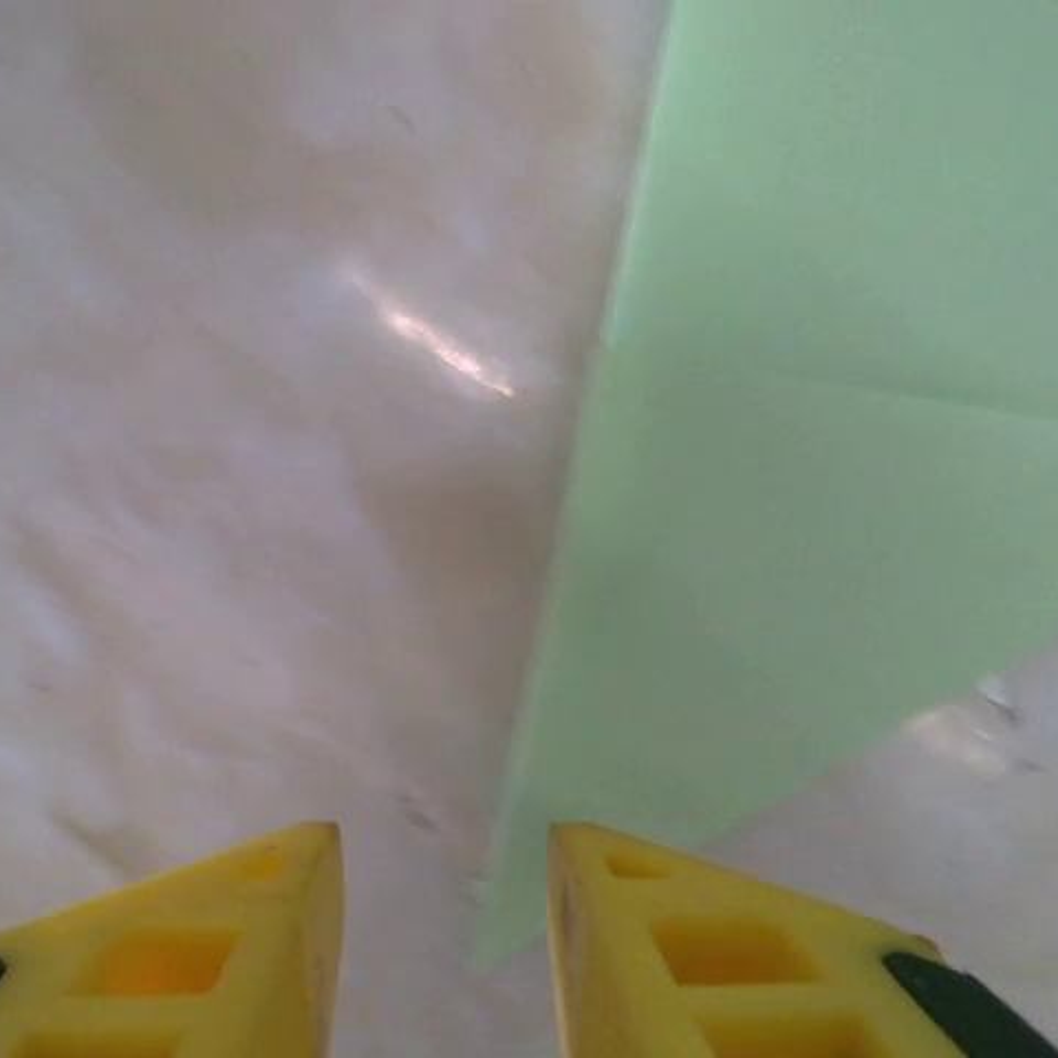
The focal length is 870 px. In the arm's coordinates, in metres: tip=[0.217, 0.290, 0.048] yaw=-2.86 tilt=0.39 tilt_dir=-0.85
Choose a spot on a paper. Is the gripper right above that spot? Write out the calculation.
Paper: at (860, 474)
Going straight down, the gripper lands at: (490, 744)
Gap right in the image ~ 0.052 m
Gap up in the image ~ 0.041 m
Image right, in the arm's axes = (cos(yaw), sin(yaw)) = (cos(-2.86), sin(-2.86)) = (-0.961, -0.278)
Image up, in the arm's axes = (-sin(yaw), cos(yaw)) = (0.278, -0.961)
Move = gap right * image right + gap up * image up = 0.052 * (-0.961, -0.278) + 0.041 * (0.278, -0.961) = (-0.039, -0.054) m
Target = tip + move = (0.217, 0.290) + (-0.039, -0.054) = (0.178, 0.236) m
Distance to move = sqrt((-0.039)**2 + (-0.054)**2) = 0.067 m
Lined up (within 0.02 m)? 0.067 >= 0.02, so no
